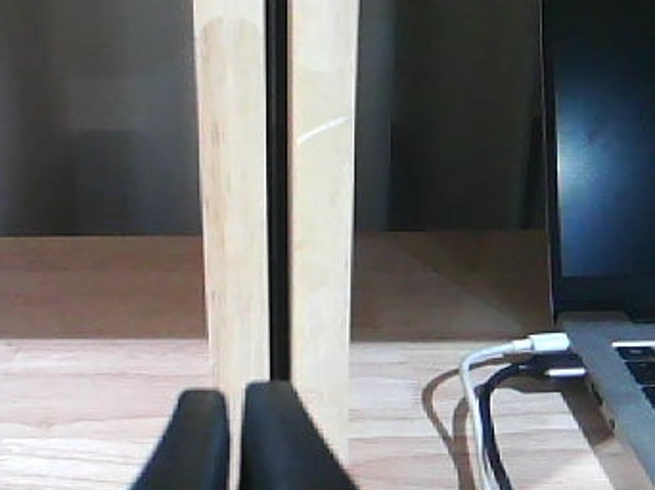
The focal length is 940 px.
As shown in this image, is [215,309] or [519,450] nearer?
[215,309]

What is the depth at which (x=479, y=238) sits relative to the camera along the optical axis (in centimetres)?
60.3

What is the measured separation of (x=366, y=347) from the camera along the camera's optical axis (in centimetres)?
48.2

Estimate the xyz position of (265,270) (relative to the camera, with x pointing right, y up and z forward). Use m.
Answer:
(-0.018, -0.008, 0.272)

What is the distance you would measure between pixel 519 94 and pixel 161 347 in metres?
0.31

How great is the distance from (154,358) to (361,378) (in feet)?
0.34

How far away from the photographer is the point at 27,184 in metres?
0.65

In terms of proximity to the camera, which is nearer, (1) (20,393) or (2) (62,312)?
(1) (20,393)

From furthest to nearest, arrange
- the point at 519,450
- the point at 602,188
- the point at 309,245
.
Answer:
the point at 602,188 → the point at 519,450 → the point at 309,245

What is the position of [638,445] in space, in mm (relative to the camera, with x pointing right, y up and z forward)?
(122, -79, 395)

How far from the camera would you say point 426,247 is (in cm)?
59.1

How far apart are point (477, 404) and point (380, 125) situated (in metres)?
0.27

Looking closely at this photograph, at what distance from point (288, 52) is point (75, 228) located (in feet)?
1.46

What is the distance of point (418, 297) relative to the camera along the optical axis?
0.53 metres

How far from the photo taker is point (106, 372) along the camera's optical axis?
454 millimetres

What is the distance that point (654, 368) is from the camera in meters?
0.44

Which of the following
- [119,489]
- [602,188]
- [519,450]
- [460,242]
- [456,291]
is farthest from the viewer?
[460,242]

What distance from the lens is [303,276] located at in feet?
0.91

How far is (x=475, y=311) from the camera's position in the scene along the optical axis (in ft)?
1.70

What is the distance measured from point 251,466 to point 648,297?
1.401 feet

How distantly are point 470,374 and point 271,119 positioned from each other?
0.22 meters

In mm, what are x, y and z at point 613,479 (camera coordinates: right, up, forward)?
(112, -93, 396)

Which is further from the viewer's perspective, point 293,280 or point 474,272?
point 474,272
